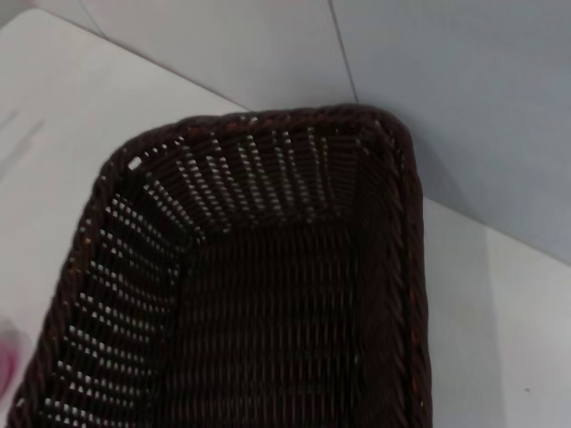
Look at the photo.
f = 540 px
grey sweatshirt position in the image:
Not found.
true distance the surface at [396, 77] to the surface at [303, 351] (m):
0.180
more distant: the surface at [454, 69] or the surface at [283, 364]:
surface at [283, 364]
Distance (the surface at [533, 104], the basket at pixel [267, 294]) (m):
0.214
